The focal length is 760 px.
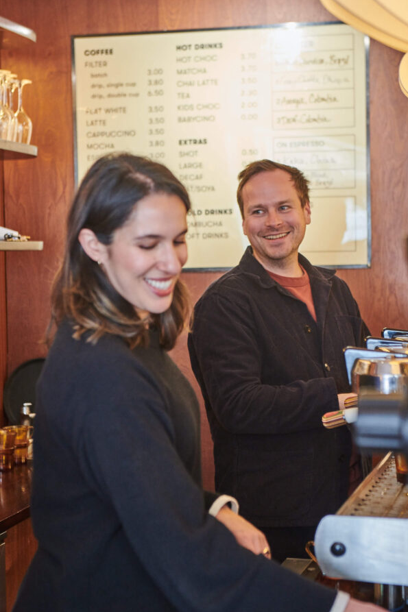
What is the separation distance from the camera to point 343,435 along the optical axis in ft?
7.23

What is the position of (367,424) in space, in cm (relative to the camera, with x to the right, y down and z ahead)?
(16, 12, 77)

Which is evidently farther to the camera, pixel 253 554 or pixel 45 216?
pixel 45 216

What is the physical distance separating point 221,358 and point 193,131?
1472mm

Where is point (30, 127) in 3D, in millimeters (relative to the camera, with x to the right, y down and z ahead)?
(-689, -711, 3036)

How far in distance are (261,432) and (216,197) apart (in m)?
1.47

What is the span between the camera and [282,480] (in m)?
2.14

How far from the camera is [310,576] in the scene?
4.55 ft

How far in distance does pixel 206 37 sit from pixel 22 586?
8.57ft

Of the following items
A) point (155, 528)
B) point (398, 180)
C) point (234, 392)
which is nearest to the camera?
point (155, 528)

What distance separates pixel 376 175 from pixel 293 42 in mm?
661

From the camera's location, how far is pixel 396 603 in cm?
120

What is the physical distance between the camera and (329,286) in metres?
2.38

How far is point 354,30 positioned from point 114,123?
1087 millimetres

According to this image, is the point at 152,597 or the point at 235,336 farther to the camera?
the point at 235,336

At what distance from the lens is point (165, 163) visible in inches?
130

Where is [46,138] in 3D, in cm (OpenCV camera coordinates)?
(-70, -75, 339)

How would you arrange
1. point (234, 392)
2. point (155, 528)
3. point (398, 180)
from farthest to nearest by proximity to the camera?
point (398, 180)
point (234, 392)
point (155, 528)

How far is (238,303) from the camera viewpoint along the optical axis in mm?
2204

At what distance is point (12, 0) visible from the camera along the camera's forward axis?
338cm

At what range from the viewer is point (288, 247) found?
2.34m

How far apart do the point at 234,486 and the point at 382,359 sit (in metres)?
0.97

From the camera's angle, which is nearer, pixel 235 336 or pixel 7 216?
pixel 235 336
